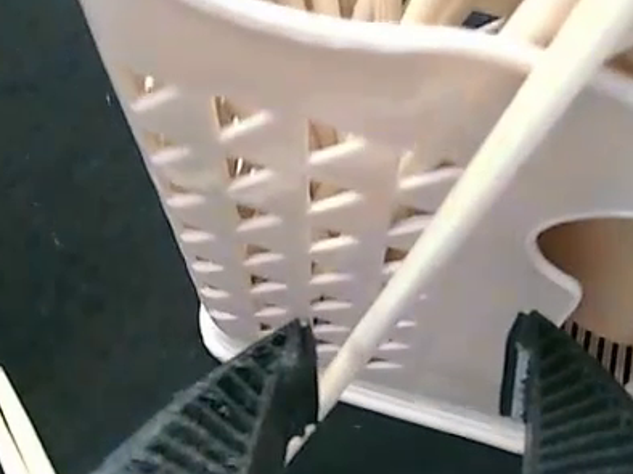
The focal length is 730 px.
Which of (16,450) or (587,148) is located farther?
(16,450)

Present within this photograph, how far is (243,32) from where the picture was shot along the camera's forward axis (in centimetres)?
10.4

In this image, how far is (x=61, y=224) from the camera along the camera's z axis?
0.820 feet

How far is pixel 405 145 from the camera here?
0.378 feet

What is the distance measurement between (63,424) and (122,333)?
0.031 meters

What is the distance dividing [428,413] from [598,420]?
10.9cm

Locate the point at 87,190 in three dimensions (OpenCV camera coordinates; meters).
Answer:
(-0.077, -0.016, 0.256)

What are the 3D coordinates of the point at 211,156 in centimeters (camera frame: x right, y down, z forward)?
(-1.9, -1.5, 13.6)

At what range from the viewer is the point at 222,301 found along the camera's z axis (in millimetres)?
188

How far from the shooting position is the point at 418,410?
208 mm

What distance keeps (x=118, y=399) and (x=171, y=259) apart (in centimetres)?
4.7

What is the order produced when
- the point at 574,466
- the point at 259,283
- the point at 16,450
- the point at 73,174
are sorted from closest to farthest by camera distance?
the point at 574,466, the point at 259,283, the point at 16,450, the point at 73,174

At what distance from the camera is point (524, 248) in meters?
0.127

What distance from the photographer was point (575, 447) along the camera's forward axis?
0.316 ft

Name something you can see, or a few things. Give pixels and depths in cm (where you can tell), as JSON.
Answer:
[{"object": "leaning chopstick", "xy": [502, 150]}, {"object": "basket", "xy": [246, 190], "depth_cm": 14.1}]

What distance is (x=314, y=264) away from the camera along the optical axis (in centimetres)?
15.9

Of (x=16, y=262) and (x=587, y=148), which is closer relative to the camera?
(x=587, y=148)

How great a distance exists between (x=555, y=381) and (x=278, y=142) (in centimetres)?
6.0
